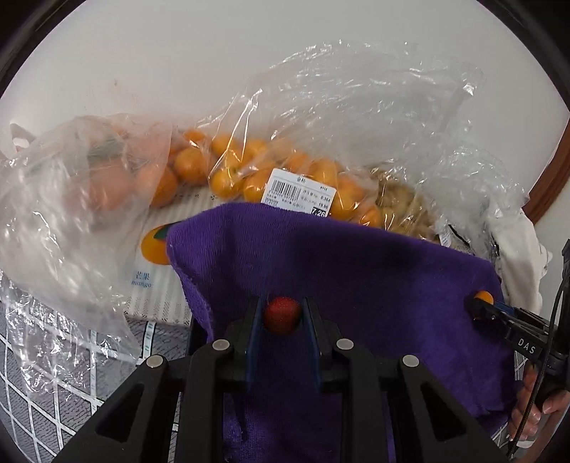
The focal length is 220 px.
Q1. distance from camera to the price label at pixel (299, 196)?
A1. The price label at pixel (299, 196) sits about 17.7 cm away.

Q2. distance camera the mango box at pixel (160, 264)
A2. 14.7 cm from the camera.

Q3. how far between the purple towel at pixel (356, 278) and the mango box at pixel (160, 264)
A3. The distance is about 15.1 cm.

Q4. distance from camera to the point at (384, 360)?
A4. Depth: 6.8 cm.

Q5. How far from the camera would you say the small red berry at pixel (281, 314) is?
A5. The small red berry at pixel (281, 314) sits about 11.2 cm away.

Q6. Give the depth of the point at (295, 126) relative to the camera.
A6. Around 17.9 cm.

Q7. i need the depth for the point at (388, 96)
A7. Its depth is about 16.8 cm.

